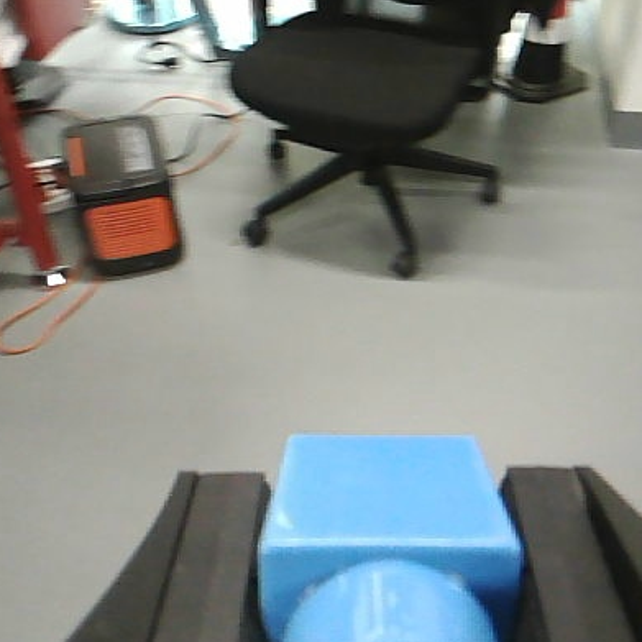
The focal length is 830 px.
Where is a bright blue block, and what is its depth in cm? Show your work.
Pixel: (358, 499)
Endpoints: (260, 541), (518, 541)
Apparent size = 518 - 260 = 258 px
Real size: about 2.9 cm
Distance = focal length * real size / apparent size = 830 * 2.9 / 258 = 9.3 cm
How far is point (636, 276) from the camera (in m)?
1.911
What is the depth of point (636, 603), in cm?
8.8
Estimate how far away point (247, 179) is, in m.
2.168
